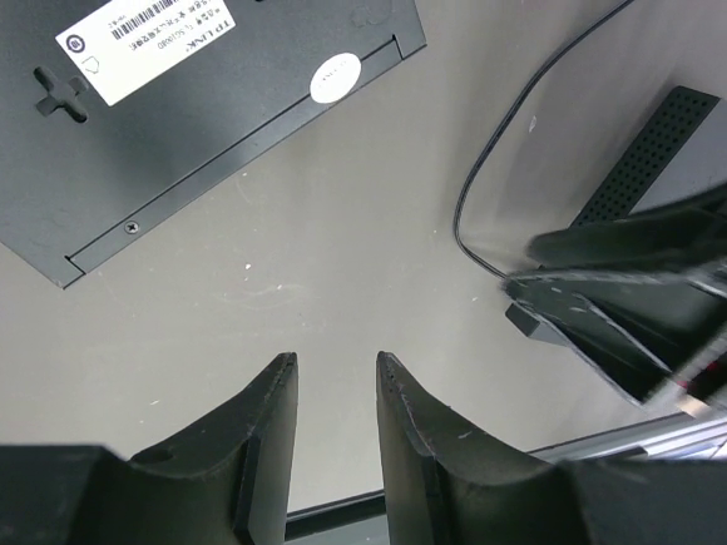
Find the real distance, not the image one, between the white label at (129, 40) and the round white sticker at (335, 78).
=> 2.6 inches
